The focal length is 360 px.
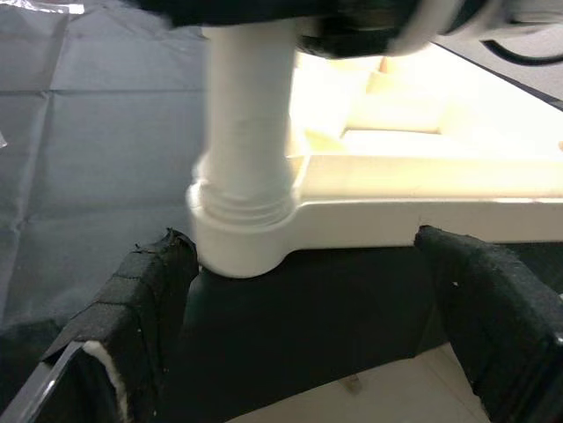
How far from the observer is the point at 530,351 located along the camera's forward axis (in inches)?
2.41

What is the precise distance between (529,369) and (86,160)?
321 millimetres

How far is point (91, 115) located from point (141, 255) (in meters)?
0.341

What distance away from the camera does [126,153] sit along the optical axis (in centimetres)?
31.0

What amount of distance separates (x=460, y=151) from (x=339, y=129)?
121mm

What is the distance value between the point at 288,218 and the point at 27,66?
0.454 meters

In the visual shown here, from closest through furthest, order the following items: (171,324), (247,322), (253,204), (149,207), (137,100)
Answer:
(171,324), (253,204), (247,322), (149,207), (137,100)

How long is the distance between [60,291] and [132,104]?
0.254 meters

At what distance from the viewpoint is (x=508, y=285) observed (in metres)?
0.069

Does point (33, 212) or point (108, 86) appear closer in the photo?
point (33, 212)

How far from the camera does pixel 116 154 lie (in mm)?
308

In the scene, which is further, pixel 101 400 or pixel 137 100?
pixel 137 100

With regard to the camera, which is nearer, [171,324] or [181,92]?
[171,324]

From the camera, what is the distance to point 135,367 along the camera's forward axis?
0.067 m

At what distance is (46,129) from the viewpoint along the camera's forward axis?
1.084 feet

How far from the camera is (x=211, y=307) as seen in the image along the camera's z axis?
19.7 centimetres

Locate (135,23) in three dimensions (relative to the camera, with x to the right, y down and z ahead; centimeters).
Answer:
(-27.2, -34.9, 65.3)

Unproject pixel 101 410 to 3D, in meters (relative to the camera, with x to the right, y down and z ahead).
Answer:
(-0.031, 0.034, 0.061)

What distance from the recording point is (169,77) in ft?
1.489

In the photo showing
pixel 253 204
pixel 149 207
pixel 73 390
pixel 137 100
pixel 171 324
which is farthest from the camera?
pixel 137 100

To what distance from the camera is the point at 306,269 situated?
208 millimetres

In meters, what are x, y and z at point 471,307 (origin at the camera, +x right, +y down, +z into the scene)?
(0.041, 0.021, 0.077)
